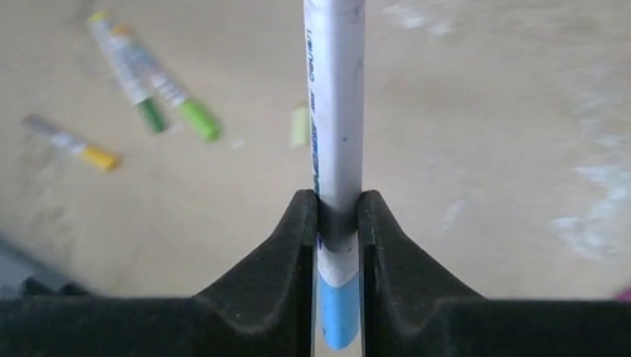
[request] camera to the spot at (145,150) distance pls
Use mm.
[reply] About 522 mm.
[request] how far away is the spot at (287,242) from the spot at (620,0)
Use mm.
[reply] About 264 mm.
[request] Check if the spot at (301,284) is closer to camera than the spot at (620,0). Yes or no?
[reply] Yes.
